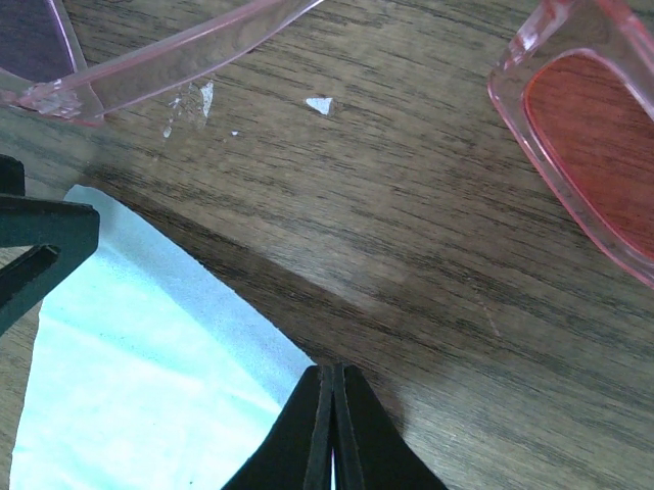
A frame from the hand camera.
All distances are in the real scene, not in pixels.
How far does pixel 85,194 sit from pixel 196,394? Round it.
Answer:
roughly 8 cm
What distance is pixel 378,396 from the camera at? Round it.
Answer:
roughly 12 cm
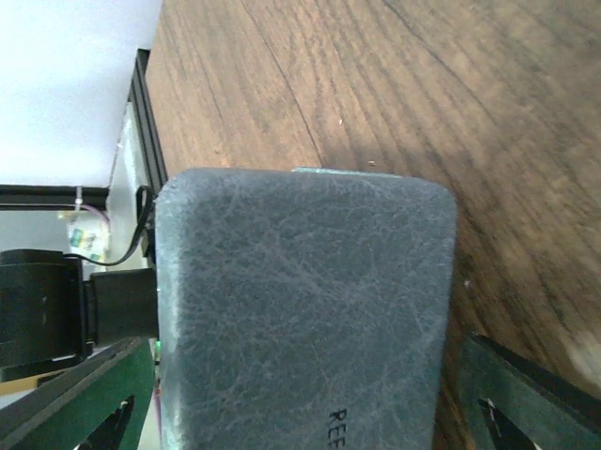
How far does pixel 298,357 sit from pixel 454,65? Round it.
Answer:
roughly 10 cm
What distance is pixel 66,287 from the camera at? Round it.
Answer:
roughly 27 cm
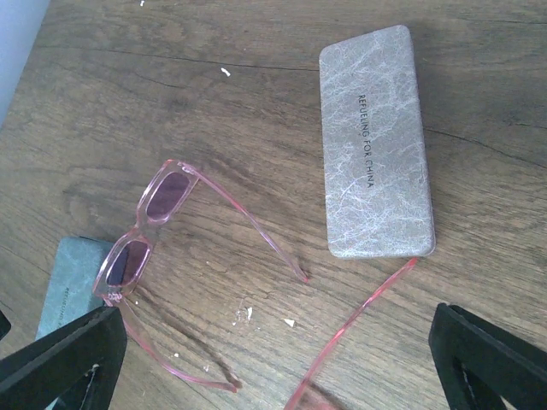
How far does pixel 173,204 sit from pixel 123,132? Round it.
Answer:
roughly 13 cm
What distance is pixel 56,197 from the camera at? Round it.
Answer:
roughly 42 cm
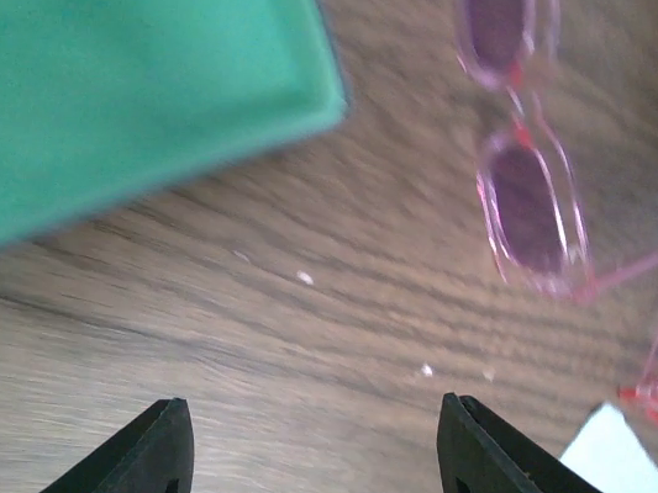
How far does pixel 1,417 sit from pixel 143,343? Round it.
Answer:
roughly 4 cm
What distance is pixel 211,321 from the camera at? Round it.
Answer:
roughly 16 cm
